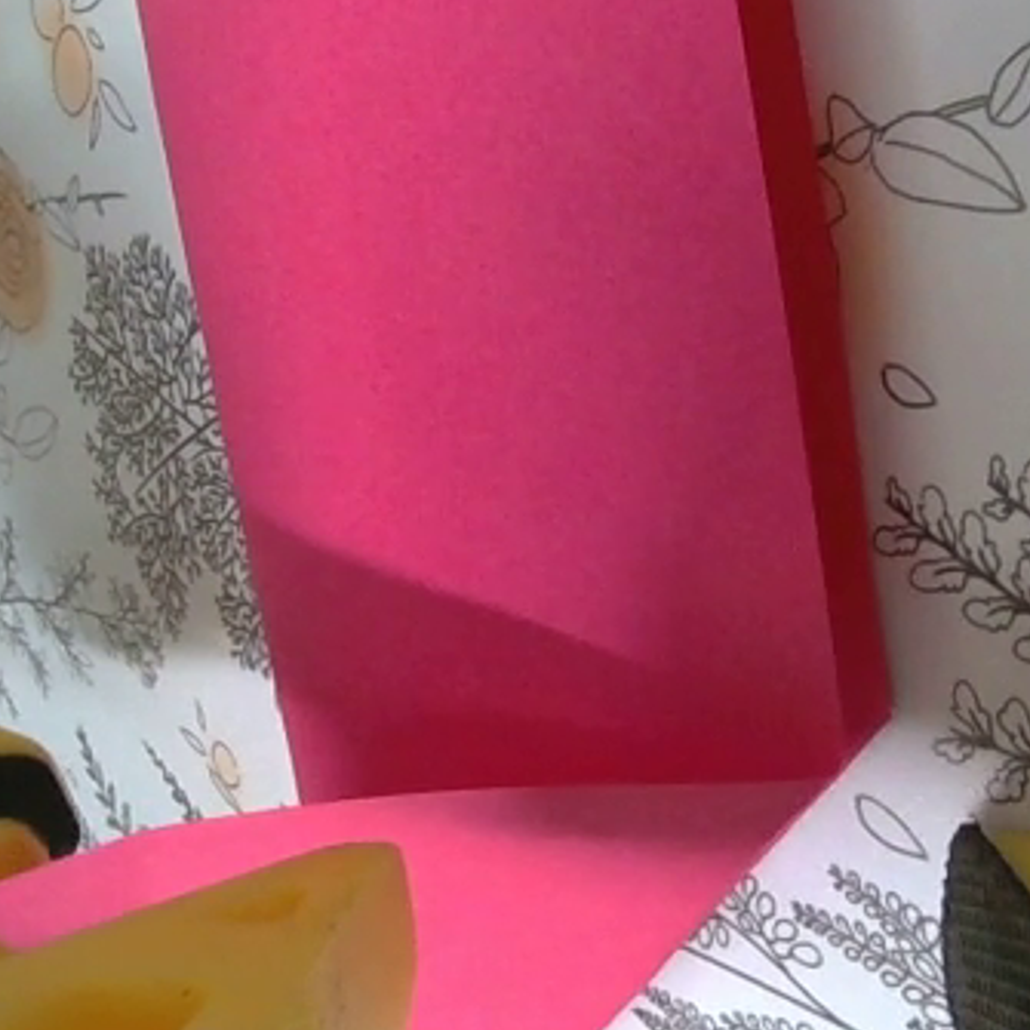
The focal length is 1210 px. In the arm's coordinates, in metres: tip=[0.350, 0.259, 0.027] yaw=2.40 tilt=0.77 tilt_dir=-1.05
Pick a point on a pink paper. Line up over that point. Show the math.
Pink paper: at (551, 896)
Spot straight below the gripper: (760, 844)
Offset right in the image ≈ -0.024 m
Offset up in the image ≈ -0.015 m
Image right, in the arm's axes = (cos(yaw), sin(yaw)) = (cos(2.40), sin(2.40)) = (-0.737, 0.675)
Image up, in the arm's axes = (-sin(yaw), cos(yaw)) = (-0.675, -0.737)
Move = offset right × image right + offset up × image up = -0.024 × (-0.737, 0.675) + (-0.015) × (-0.675, -0.737) = (0.028, -0.005) m
New position = tip + move = (0.350, 0.259) + (0.028, -0.005) = (0.378, 0.254) m
Length of the move = √(0.028² + (-0.005)²) = 0.028 m
Already lined up (within 0.02 m)? 0.028 ≥ 0.02, so no
